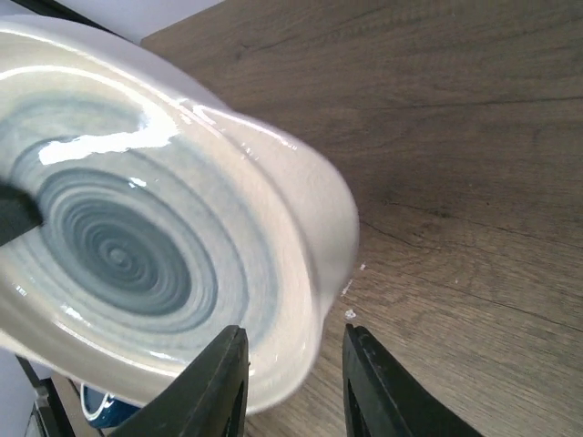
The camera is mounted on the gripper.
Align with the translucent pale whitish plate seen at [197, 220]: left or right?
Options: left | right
left

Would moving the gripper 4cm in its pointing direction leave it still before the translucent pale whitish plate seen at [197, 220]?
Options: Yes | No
Yes

